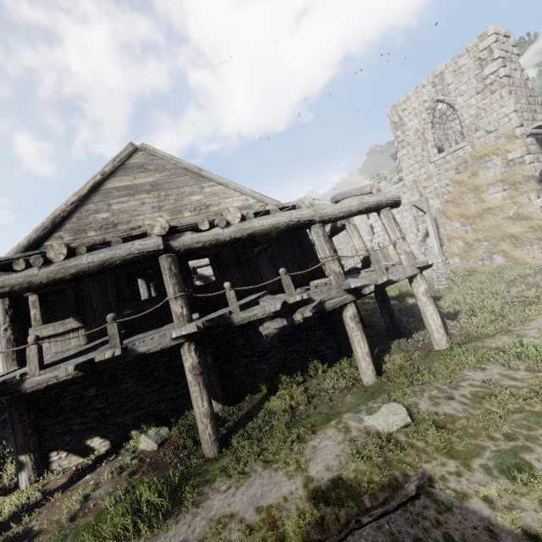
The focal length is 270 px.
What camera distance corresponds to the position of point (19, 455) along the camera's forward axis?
681cm

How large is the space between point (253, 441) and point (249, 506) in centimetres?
197

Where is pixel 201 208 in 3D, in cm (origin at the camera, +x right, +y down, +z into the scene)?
(-242, -215, 938)

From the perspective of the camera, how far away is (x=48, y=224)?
8.23 metres

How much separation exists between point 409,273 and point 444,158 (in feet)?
38.2

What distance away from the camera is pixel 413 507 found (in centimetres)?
347

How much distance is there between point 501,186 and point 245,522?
1713 cm

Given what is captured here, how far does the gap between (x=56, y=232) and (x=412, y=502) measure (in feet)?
35.0

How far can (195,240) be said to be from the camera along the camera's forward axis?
6.82m

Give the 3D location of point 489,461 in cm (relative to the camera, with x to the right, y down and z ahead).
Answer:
(309, 268, 382)

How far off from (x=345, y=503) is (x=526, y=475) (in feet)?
7.51

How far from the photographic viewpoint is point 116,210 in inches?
347

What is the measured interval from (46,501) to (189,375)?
4.16 meters

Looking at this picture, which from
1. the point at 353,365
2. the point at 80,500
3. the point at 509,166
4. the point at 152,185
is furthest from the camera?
the point at 509,166

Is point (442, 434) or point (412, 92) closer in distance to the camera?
point (442, 434)

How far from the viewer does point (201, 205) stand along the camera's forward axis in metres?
9.39

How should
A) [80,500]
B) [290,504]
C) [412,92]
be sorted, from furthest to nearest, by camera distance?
[412,92]
[80,500]
[290,504]

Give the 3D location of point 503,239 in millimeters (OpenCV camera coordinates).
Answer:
(11922, -1629, 13898)

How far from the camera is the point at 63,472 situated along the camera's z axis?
6945 mm

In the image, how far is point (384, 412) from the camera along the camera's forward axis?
5.09 m

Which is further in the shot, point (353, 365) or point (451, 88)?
point (451, 88)

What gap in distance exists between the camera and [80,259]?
615cm

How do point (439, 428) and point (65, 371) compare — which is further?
point (65, 371)
